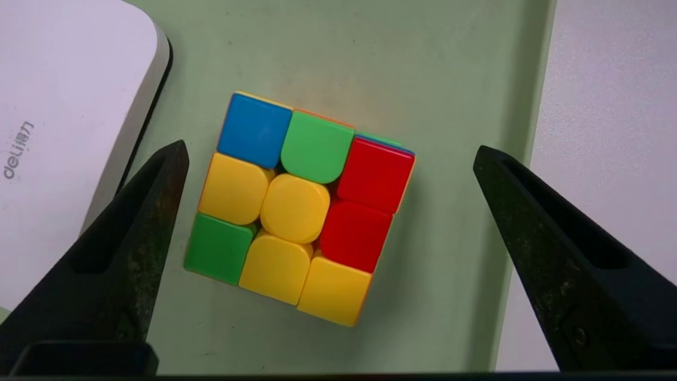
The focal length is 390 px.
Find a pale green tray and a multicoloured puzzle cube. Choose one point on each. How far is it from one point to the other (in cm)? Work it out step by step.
Pale green tray: at (389, 38), depth ≈ 15.9 cm
Multicoloured puzzle cube: at (307, 182), depth ≈ 11.0 cm
Offset across the image ≈ 6.7 cm
Depth offset = 15.9 - 11.0 = 4.9 cm
Distance = sqrt(offset across the image^2 + depth offset^2) = sqrt(6.7^2 + 4.9^2) = 8.3 cm
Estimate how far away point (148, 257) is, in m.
0.088
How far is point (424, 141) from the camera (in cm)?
16.2
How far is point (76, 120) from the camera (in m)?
0.139
